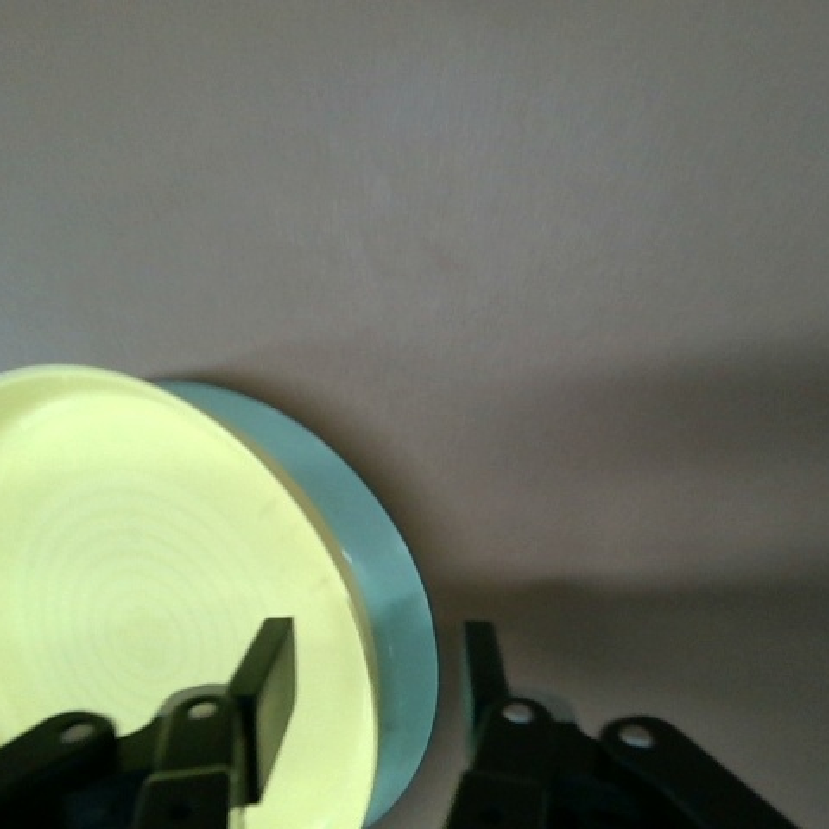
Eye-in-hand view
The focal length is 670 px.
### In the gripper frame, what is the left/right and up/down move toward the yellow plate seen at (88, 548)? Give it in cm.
Left by 11.0 cm, then up by 0.4 cm.

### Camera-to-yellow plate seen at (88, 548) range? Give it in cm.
~23.9 cm.

